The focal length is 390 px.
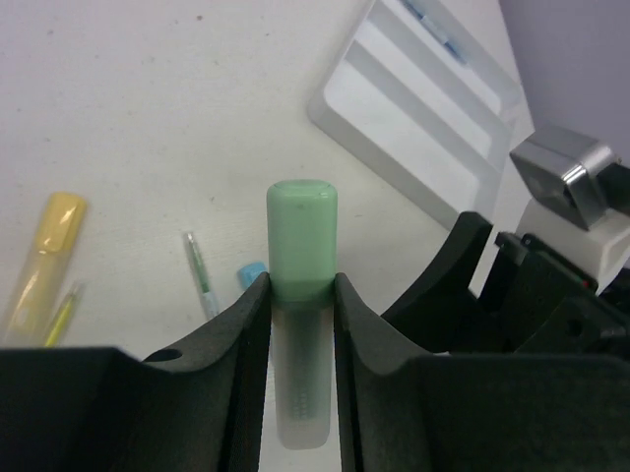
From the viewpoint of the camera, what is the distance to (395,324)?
0.230 metres

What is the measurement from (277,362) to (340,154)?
0.308m

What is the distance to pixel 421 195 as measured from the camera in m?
0.448

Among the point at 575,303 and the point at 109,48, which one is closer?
the point at 575,303

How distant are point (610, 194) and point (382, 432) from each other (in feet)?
0.548

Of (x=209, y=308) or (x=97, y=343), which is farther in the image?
(x=209, y=308)

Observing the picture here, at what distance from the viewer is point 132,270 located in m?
0.300

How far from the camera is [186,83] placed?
0.348m

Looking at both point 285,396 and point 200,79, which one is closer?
point 285,396

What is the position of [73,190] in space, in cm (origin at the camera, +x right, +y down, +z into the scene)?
(-18.9, -3.7, 29.0)

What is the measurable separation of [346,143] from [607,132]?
1.480 feet

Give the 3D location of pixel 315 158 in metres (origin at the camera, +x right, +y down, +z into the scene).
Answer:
(-0.006, -0.084, 0.404)

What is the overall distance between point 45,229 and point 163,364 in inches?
10.06

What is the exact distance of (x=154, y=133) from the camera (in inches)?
12.85

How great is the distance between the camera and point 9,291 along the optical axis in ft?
0.852

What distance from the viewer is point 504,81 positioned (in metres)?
0.562

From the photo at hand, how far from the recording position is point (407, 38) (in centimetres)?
48.7

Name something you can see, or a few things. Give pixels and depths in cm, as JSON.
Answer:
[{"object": "green cap", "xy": [300, 232], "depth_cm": 12.8}]
